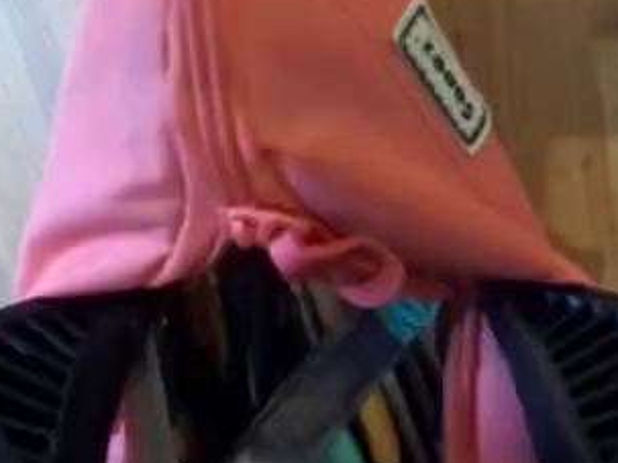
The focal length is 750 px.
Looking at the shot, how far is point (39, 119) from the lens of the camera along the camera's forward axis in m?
0.230

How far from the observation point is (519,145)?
0.713 feet

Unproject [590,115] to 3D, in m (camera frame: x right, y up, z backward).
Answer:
(0.080, 0.033, -0.213)

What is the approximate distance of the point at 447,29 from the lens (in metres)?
0.211

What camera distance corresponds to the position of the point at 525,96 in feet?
0.701

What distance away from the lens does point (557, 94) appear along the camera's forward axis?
8.36 inches

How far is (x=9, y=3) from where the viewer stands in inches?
8.72

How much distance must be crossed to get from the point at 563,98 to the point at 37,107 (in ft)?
0.513

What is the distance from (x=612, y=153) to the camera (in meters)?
0.215

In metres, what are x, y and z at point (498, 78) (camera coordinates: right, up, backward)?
(0.054, 0.044, -0.213)

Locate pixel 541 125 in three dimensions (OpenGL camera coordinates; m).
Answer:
(0.067, 0.031, -0.215)

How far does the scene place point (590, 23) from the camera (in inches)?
8.14

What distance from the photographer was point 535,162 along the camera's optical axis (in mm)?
218
